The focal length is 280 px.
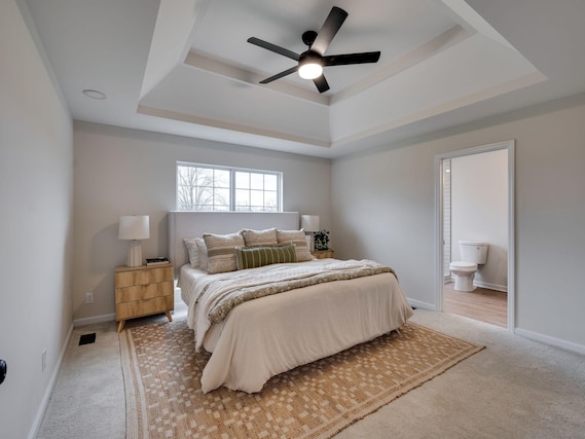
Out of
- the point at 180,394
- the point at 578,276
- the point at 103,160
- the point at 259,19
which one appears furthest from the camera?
the point at 103,160

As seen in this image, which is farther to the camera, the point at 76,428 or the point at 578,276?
the point at 578,276

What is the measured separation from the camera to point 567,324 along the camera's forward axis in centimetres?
287

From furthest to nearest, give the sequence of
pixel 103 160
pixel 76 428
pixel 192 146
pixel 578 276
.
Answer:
pixel 192 146
pixel 103 160
pixel 578 276
pixel 76 428

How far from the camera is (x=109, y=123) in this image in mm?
3314

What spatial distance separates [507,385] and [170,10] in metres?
3.81

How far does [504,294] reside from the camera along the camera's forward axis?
15.4 ft

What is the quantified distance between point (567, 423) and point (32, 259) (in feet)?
11.4

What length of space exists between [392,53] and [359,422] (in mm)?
3322

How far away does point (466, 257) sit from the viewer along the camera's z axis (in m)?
5.20

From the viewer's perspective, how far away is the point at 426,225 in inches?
157

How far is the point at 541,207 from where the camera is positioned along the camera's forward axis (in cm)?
302

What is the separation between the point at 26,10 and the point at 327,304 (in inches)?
111

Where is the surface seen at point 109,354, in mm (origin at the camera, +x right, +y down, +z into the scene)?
(-1731, 1270, 2531)

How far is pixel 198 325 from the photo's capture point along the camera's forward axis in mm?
2312

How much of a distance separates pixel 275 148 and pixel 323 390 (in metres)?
3.59

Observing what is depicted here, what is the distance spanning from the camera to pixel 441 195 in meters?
3.85

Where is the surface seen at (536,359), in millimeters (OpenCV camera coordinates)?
(2206, 1269, 2624)

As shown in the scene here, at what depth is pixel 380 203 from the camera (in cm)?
458

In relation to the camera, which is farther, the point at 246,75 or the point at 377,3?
the point at 246,75

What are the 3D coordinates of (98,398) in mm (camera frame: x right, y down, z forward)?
(-1398, 1284, 1921)

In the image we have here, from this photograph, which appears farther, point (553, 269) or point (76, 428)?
point (553, 269)

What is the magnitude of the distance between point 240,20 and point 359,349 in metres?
3.20
